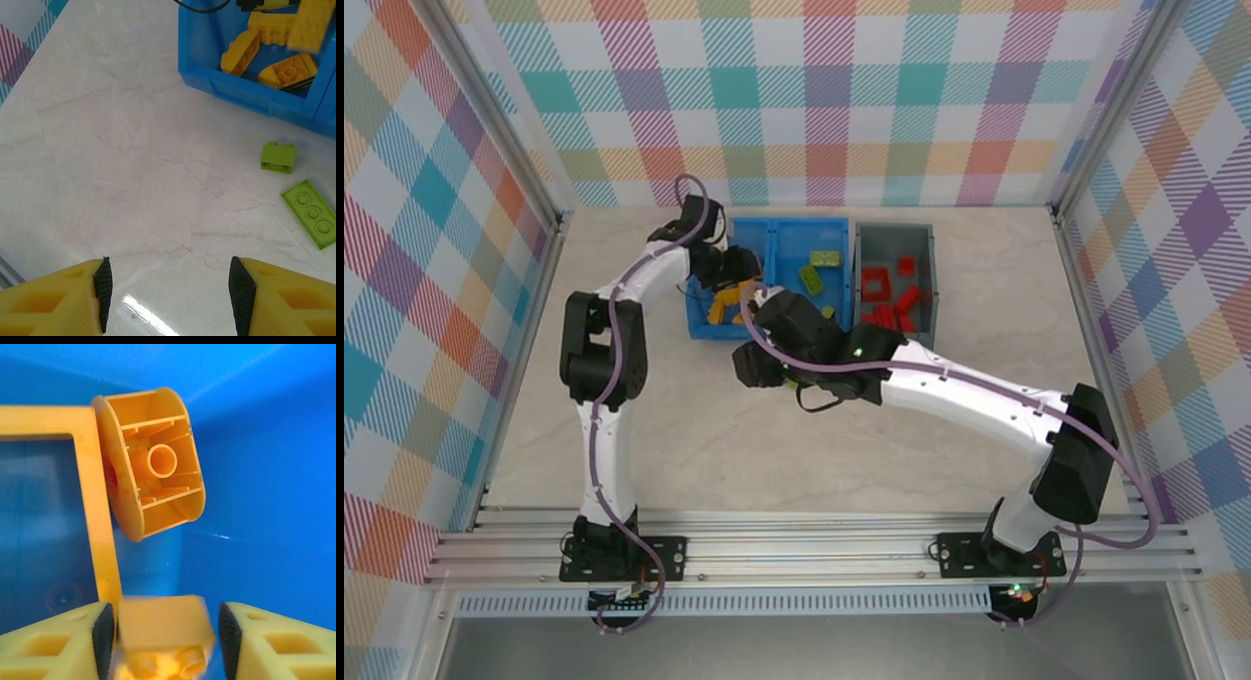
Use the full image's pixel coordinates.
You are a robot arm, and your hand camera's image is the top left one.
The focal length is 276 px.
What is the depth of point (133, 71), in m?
0.406
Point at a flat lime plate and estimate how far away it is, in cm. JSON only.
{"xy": [316, 213], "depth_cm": 26.6}
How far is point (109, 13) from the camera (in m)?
0.459
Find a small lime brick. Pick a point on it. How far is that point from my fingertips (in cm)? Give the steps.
Where the fingertips would meet: at (169, 272), depth ≈ 9.3 cm
Small lime brick: at (278, 156), depth ≈ 27.2 cm
Forward = object depth - fingertip depth = 27.2 - 9.3 = 17.9 cm
Right of the fingertips ≈ 11.1 cm
Down from the fingertips ≈ -4.8 cm
Straight-line distance = √(forward² + right² + down²) = √(17.9² + 11.1² + (-4.8)²) = 21.6 cm
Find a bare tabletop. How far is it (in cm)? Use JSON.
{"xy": [120, 154], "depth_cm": 37.4}
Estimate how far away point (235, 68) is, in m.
0.314
